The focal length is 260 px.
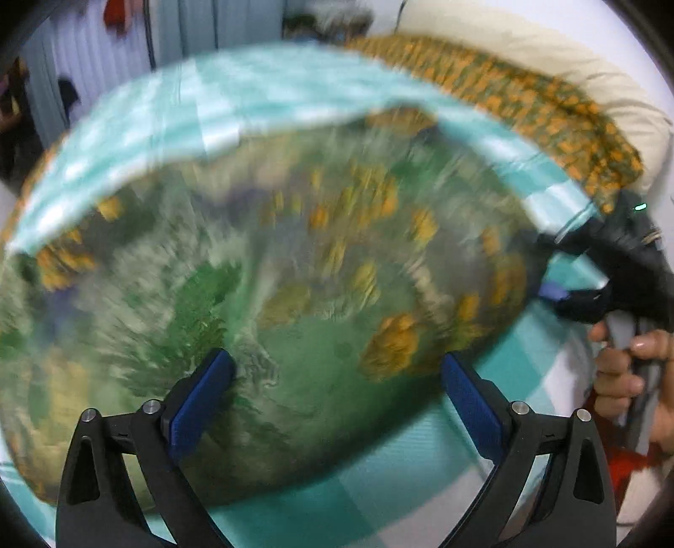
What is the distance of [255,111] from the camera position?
1.353 ft

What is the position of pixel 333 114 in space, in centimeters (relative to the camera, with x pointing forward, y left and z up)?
(41.6, 0.3, 30.8)

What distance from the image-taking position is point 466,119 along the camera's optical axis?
504 millimetres

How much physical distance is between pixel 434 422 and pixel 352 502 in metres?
0.070

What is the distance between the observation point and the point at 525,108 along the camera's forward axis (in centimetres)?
53.3

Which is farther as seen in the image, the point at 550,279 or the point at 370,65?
the point at 370,65

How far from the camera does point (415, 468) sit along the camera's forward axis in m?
0.121

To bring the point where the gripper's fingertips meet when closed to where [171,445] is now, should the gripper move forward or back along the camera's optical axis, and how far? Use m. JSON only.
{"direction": "back", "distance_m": 0.077}

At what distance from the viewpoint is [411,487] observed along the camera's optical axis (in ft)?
0.372

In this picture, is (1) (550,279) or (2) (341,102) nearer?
(1) (550,279)

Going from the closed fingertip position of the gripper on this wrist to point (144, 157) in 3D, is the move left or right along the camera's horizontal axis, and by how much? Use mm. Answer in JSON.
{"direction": "left", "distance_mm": 318}

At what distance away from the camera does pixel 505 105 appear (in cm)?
56.8

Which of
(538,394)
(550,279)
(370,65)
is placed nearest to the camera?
(538,394)

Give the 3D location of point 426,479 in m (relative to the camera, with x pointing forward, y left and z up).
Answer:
(0.116, -0.055, -0.121)

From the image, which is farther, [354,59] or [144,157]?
[354,59]

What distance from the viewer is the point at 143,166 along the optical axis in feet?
0.985

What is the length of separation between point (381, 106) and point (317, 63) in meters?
0.599

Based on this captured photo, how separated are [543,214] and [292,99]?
52.5 centimetres

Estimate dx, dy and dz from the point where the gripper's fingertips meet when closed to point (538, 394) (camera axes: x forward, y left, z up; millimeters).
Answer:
(16, -163, -57)

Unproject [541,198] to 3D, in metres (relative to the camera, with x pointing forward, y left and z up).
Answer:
(0.323, -0.348, 0.137)

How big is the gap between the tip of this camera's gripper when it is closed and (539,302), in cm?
21.1

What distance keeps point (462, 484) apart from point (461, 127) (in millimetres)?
621

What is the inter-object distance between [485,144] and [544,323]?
16.14 inches

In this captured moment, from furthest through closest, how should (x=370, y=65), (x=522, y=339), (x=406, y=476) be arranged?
(x=370, y=65) → (x=522, y=339) → (x=406, y=476)

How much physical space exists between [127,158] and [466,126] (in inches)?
27.73

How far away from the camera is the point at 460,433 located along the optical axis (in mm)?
133

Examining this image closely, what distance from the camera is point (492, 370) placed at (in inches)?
6.25
